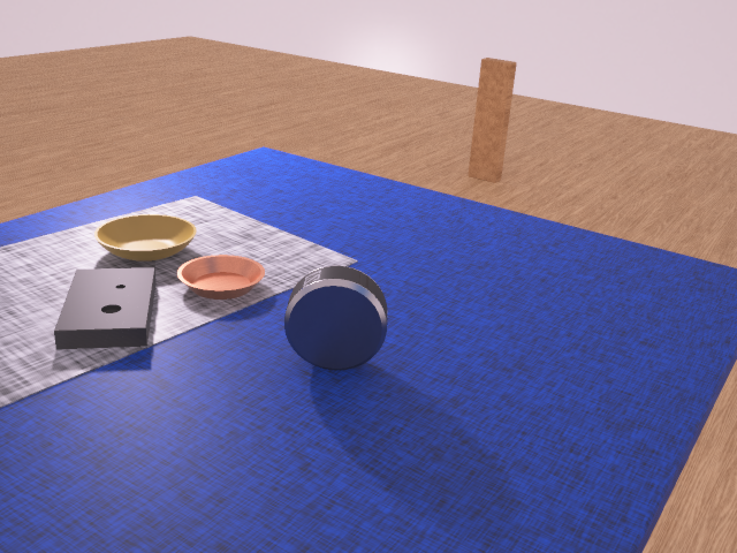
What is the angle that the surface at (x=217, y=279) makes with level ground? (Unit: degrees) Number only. 0
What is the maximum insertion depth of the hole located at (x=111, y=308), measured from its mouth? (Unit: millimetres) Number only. 5
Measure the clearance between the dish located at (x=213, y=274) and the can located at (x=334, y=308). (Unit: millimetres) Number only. 101
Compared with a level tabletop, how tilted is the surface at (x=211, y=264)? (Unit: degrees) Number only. 50
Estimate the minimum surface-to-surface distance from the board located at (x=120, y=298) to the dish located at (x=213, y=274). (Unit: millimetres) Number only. 22
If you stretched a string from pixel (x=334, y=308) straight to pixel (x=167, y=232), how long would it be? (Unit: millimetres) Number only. 334
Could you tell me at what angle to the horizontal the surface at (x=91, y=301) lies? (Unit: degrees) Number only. 0
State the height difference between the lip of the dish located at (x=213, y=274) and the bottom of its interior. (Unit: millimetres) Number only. 13
